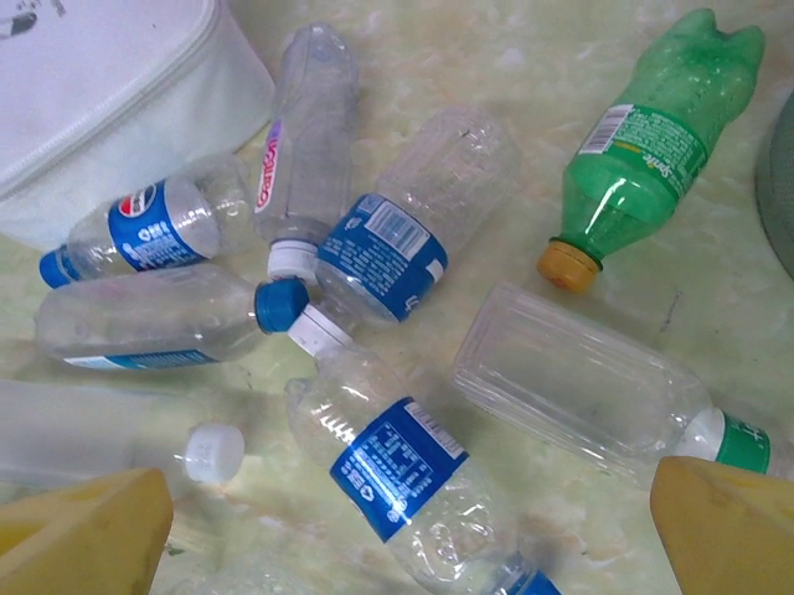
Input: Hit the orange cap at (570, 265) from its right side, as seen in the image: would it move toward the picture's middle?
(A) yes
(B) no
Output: A
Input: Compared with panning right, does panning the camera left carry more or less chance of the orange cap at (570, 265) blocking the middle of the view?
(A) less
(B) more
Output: A
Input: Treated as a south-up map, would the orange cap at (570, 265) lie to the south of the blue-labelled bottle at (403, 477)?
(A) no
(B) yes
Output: B
